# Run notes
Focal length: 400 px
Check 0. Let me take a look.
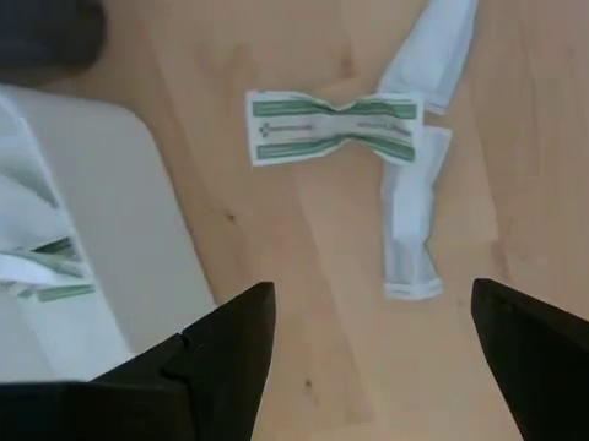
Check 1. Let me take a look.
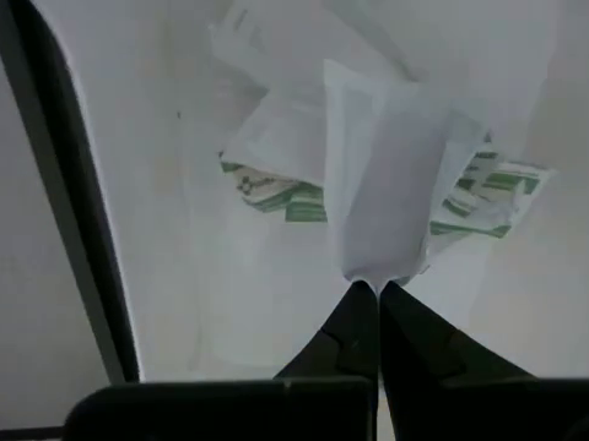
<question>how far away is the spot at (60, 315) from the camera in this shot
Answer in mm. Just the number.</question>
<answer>170</answer>
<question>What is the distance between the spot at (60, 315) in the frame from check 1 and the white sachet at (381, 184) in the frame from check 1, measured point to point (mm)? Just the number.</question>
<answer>143</answer>
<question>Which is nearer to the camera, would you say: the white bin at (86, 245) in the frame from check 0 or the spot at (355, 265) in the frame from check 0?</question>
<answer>white bin at (86, 245) in the frame from check 0</answer>
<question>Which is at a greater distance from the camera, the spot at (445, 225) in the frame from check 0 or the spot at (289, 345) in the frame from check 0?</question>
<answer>spot at (289, 345) in the frame from check 0</answer>
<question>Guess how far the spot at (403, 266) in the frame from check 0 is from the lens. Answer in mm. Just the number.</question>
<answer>203</answer>
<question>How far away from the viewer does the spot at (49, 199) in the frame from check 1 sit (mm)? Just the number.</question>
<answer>141</answer>
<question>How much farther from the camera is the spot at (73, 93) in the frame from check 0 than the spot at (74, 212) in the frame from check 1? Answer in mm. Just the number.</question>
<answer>70</answer>
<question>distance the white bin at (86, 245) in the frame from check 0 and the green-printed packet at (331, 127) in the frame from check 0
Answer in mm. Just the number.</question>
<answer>113</answer>
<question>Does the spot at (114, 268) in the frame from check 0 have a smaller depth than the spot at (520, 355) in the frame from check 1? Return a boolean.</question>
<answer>True</answer>
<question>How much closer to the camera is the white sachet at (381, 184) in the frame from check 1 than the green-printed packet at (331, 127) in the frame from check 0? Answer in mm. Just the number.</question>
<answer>82</answer>
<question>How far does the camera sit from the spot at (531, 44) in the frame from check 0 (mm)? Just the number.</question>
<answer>162</answer>
